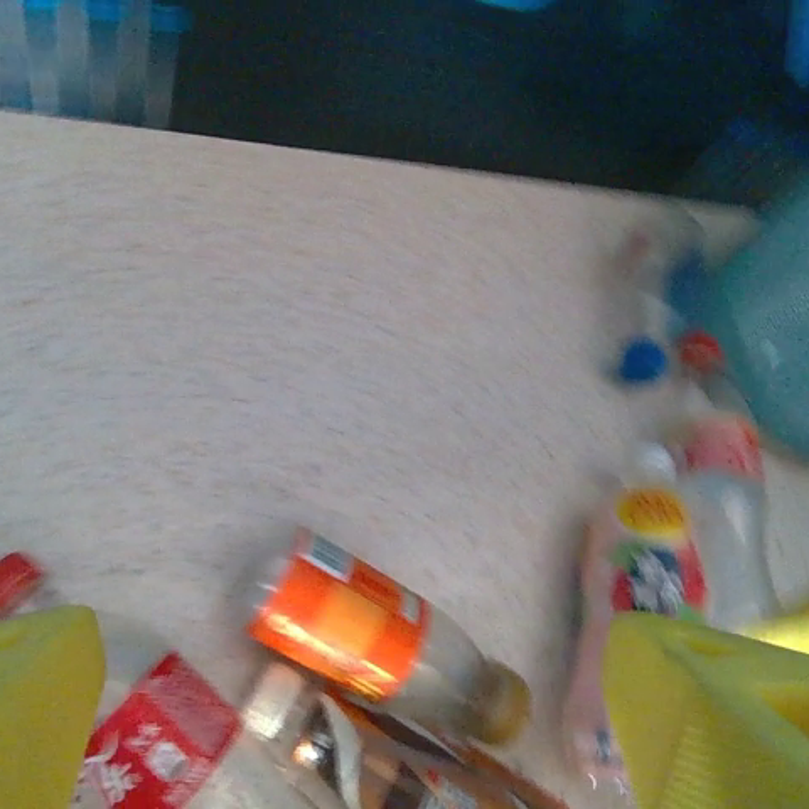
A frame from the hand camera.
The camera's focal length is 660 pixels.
Operator: Coming at the orange-label bottle at (341,614) from the side opposite the pink-label bottle at (644,590): is that the right or left in the camera image?
Robot: Left.
Operator: If this photo were mirrored by mistake, on which side of the orange-label bottle at (341,614) would the pink-label bottle at (644,590) appear, left or right?
Robot: Left.
